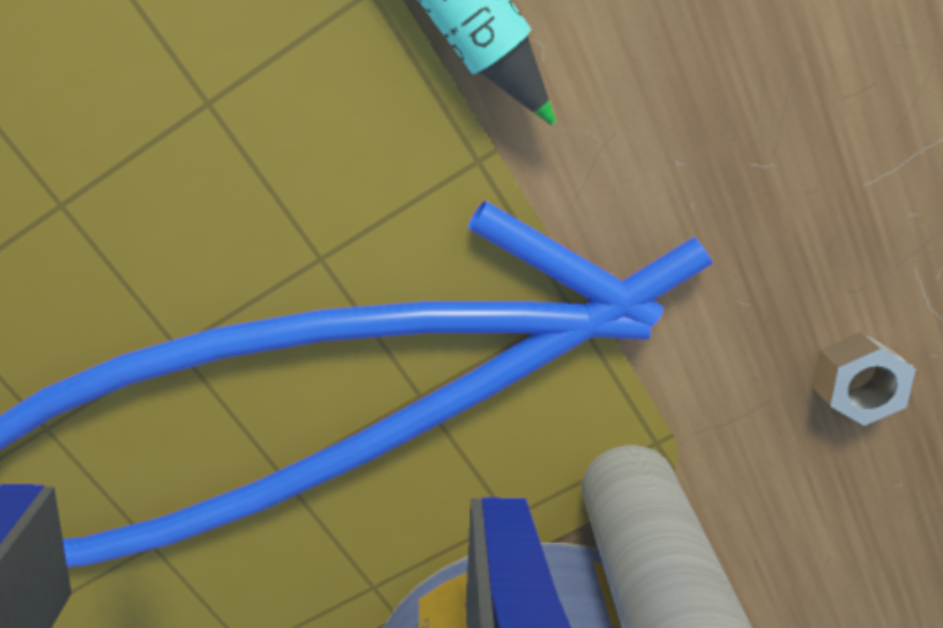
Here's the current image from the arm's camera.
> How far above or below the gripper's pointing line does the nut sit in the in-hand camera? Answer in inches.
up 0.4 inches
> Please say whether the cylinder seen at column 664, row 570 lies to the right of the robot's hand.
yep
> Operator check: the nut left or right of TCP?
right
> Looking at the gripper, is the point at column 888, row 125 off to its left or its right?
right
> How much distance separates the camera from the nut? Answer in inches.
6.6 inches
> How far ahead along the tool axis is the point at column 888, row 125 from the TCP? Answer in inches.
1.8 inches
